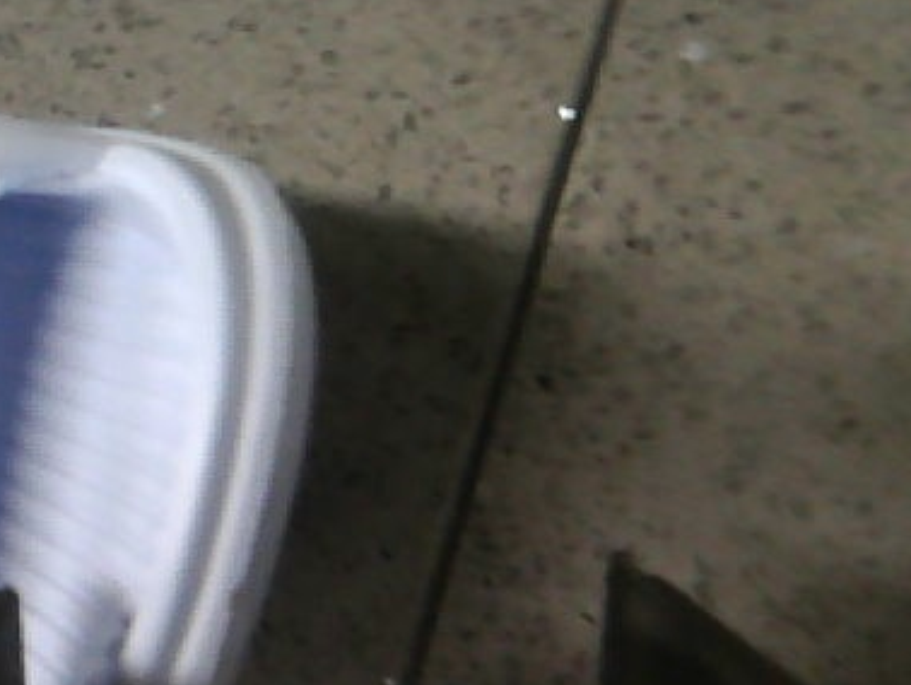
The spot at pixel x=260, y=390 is 0.07m above the floor.
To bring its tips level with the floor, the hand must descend 0.06m.
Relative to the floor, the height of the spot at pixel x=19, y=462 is 0.07m.
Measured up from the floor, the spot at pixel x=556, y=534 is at 0.00m.
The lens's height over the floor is 0.17m.
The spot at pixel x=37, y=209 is 0.07m above the floor.
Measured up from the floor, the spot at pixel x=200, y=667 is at 0.06m.
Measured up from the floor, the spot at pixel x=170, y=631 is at 0.07m.
